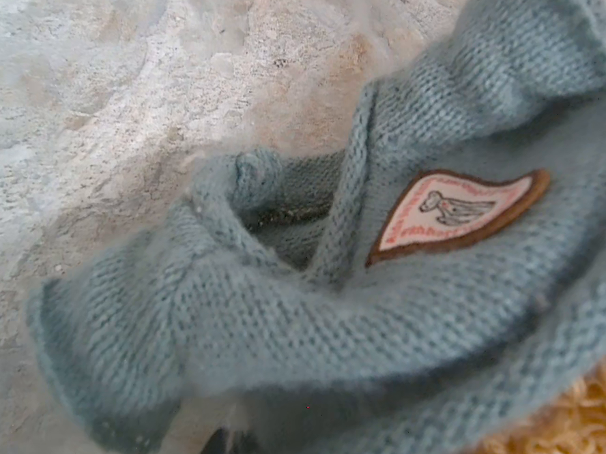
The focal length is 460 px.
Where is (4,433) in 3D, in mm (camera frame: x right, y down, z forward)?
(-83, 53, 134)

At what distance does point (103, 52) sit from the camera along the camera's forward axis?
17.9 centimetres

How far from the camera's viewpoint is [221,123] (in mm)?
185

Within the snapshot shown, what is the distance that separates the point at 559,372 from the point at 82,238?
0.143m

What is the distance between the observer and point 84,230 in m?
0.157

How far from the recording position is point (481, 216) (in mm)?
92

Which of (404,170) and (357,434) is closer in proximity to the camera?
(357,434)

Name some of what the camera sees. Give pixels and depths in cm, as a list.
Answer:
- stitched badge (456, 215): 9.7 cm
- sweater (387, 320): 8.0 cm

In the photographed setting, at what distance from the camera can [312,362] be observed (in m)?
0.081

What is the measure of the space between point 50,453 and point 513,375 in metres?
0.128

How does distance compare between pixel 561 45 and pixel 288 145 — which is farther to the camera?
pixel 288 145

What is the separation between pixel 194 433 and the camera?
148 mm

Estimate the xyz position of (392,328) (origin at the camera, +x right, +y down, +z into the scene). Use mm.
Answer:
(15, 16, 80)

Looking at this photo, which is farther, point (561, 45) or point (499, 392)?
point (561, 45)

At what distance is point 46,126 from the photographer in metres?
0.163

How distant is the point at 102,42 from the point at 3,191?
6.7 centimetres

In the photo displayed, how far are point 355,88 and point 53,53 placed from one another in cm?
12.7

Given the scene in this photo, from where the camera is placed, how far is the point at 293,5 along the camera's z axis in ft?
0.712
